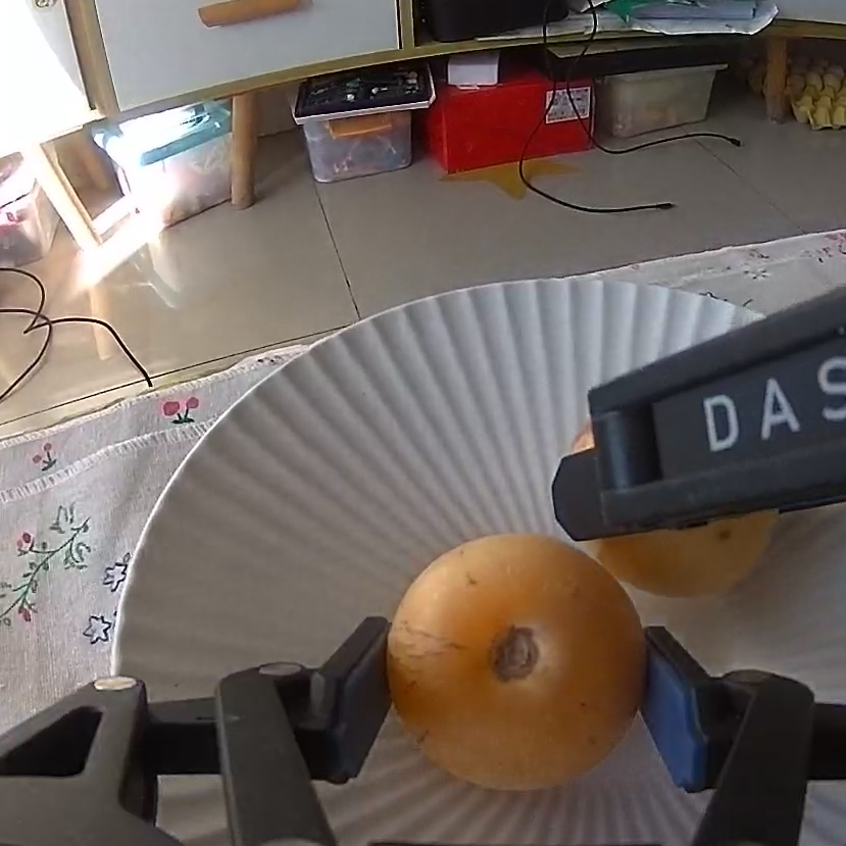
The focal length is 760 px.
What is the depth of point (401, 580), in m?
0.18
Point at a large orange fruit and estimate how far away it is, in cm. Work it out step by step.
Pixel: (517, 647)
Opposite edges: (516, 535), (516, 789)
Size in the image = 789 − 535 = 254 px
Physical size ≈ 4.8 cm
Distance = focal length × physical size ÷ size in the image = 760 × 4.8 ÷ 254 = 14.4 cm
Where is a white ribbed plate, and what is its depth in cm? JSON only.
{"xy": [421, 431], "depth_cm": 20.4}
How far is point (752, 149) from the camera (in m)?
1.08
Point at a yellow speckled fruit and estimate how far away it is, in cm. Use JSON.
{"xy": [704, 559], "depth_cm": 15.9}
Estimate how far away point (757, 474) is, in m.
0.08
